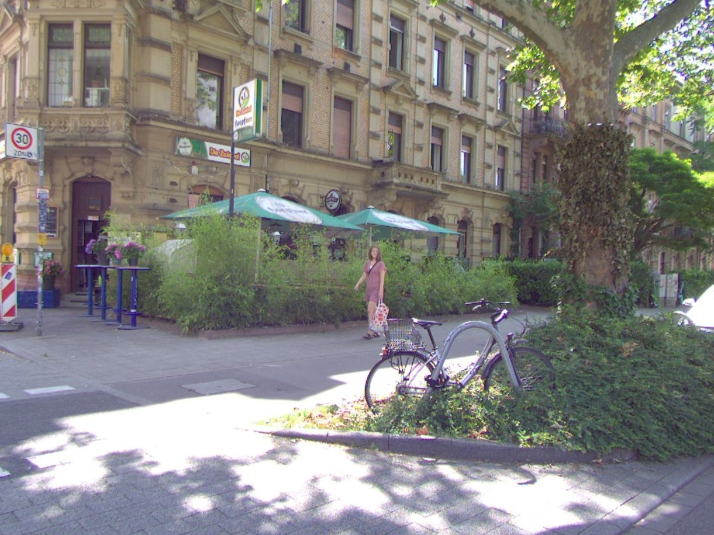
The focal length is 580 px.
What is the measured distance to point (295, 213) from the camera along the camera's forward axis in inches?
547

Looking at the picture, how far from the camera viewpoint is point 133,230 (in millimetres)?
14860

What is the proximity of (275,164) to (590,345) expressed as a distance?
14331 millimetres

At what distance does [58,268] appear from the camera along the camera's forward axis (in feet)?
48.3

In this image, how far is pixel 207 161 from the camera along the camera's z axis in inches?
665

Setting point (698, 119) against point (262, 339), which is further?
point (698, 119)

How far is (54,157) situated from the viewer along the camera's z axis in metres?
15.1

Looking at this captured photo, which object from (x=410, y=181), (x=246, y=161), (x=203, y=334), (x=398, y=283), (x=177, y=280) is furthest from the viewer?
(x=410, y=181)

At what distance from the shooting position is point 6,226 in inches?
676

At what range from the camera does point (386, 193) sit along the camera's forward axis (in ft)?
72.1

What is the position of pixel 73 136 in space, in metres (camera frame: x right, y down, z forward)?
(-7.31, -3.27, 14.19)

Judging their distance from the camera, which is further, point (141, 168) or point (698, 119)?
point (698, 119)

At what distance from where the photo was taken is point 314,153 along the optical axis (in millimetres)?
19914

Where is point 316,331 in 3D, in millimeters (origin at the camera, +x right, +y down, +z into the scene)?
(-843, 1254, 11853)

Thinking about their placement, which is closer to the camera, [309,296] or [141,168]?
[309,296]

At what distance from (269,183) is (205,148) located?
9.09 ft

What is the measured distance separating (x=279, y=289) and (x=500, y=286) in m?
8.81

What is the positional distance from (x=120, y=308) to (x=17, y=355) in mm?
4650

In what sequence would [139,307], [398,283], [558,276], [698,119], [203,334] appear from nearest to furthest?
[558,276]
[203,334]
[139,307]
[398,283]
[698,119]

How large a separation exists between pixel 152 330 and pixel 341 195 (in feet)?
34.7

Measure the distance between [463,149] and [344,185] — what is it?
945cm

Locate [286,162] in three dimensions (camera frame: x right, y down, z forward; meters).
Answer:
(-2.38, -3.39, 19.40)

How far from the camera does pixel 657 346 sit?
6928mm
